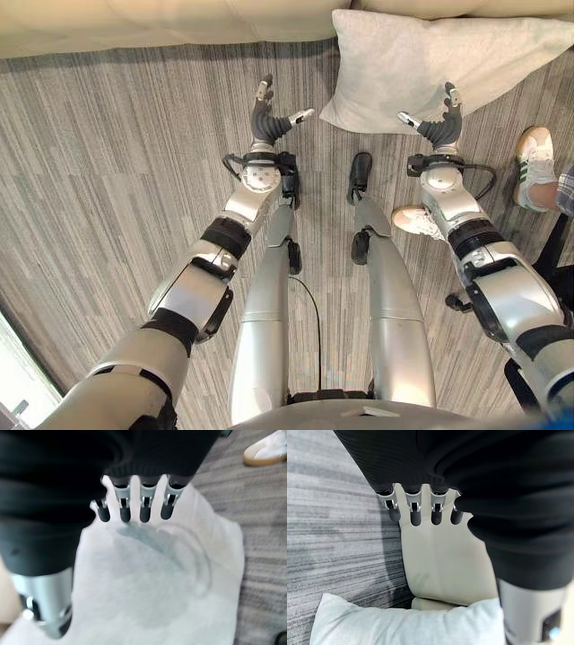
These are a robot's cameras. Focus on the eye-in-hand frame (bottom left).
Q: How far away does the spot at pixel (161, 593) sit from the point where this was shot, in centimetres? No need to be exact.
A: 19 centimetres.
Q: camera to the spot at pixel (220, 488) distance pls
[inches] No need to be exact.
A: 20 inches.
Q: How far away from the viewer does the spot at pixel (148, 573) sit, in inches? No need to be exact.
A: 8 inches.
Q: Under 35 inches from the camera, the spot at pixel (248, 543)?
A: Yes.
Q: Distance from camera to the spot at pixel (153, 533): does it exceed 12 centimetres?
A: Yes.
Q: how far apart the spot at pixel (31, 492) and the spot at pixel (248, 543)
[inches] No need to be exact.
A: 19 inches.
